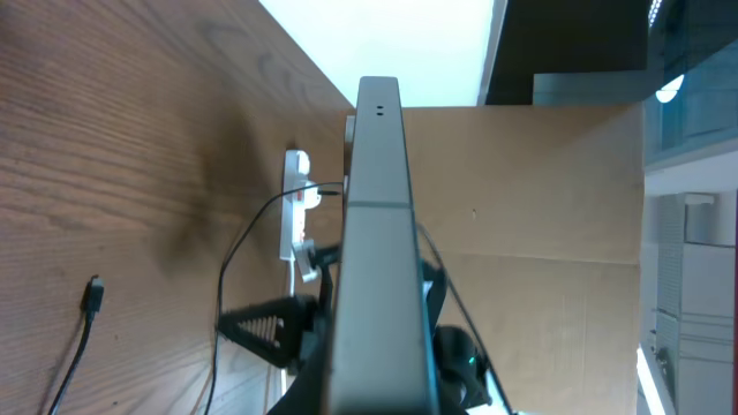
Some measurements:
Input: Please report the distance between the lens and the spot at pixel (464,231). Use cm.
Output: 101.0 cm
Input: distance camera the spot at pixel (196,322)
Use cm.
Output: 47.6 cm
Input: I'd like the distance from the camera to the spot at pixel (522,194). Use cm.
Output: 97.7 cm
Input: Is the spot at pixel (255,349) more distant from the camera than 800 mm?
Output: no
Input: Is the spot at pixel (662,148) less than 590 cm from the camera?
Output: yes
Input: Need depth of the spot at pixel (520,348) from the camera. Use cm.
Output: 95.7 cm
